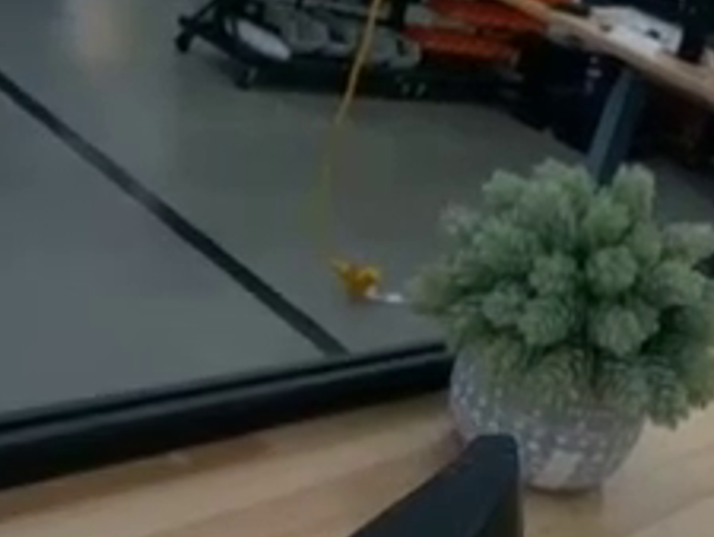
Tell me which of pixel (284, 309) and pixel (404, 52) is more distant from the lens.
Pixel (404, 52)
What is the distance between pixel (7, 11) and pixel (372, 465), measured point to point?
About 4.06 m
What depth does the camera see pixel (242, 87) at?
About 4.13 m
